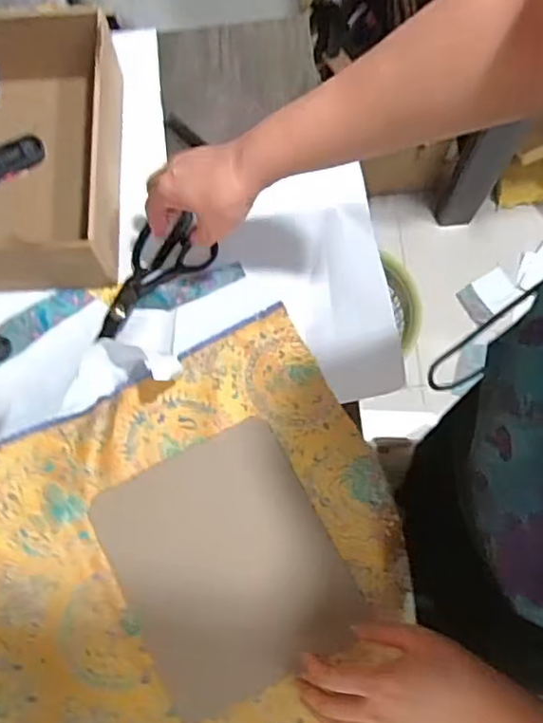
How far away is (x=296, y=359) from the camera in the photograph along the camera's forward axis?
1.989 ft

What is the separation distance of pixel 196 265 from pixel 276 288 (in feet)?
0.278

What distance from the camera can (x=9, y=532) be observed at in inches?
20.87

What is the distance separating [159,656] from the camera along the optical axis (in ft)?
1.757

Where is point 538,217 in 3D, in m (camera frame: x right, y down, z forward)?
(0.572, -0.304, 1.380)

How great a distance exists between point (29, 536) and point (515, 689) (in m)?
0.415

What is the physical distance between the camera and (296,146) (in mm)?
456

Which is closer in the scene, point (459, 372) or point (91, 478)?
point (91, 478)

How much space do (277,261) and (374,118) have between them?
0.229 metres

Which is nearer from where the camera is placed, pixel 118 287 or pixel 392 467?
pixel 118 287

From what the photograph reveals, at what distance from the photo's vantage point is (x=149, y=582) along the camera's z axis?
0.559 metres

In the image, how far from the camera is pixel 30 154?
1.567 feet

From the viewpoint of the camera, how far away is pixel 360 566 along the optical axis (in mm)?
558

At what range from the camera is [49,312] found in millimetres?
622

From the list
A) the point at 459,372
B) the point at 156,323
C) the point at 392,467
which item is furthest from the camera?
the point at 459,372

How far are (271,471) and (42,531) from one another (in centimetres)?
22.1

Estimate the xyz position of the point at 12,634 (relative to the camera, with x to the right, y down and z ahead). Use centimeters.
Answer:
(-22.0, 23.2, 49.3)

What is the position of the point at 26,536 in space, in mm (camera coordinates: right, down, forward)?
(-224, 160, 537)

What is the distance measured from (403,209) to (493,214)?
193 millimetres

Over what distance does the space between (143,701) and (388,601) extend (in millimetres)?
238

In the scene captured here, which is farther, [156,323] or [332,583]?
[156,323]

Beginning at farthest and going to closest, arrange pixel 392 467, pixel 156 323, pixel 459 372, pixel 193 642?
1. pixel 459 372
2. pixel 392 467
3. pixel 156 323
4. pixel 193 642

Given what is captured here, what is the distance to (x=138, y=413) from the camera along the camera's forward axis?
23.19 inches
